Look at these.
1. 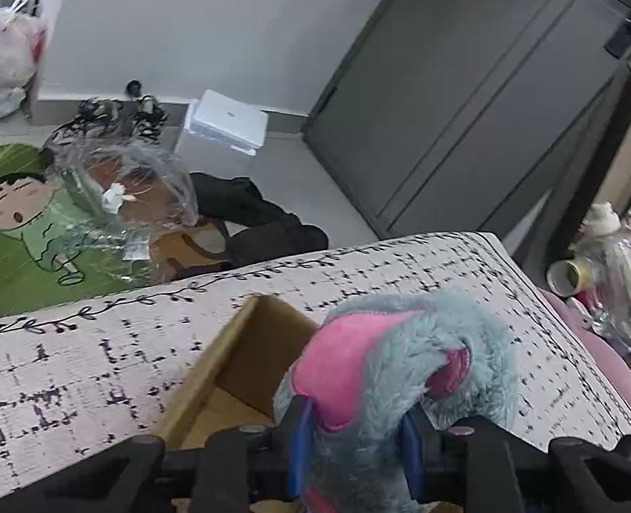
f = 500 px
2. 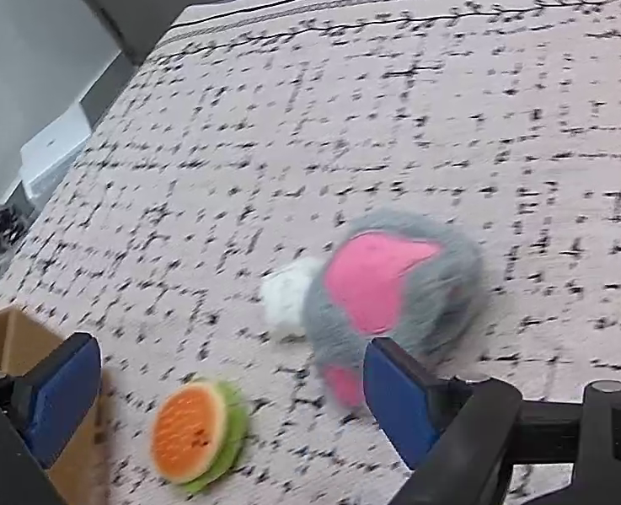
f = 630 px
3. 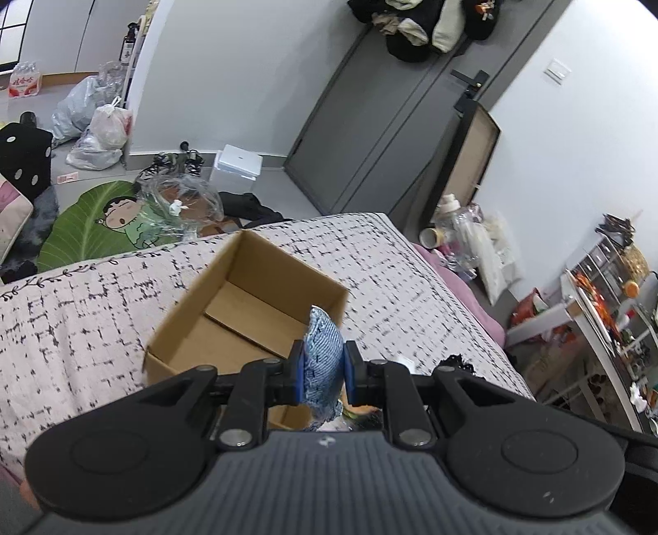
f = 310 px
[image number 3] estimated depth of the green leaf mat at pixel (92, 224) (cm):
82.4
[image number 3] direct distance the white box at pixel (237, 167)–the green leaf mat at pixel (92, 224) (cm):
65.7
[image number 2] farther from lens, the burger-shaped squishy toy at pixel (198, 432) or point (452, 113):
point (452, 113)
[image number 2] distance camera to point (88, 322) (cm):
45.5
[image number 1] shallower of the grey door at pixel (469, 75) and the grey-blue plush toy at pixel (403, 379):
grey-blue plush toy
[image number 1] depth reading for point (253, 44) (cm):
130.3
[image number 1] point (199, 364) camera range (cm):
22.5
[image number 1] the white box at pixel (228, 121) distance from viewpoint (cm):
123.2
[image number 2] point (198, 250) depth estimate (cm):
45.2
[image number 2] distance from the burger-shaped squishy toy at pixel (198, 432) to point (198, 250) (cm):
16.3
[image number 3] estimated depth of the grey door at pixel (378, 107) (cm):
125.6
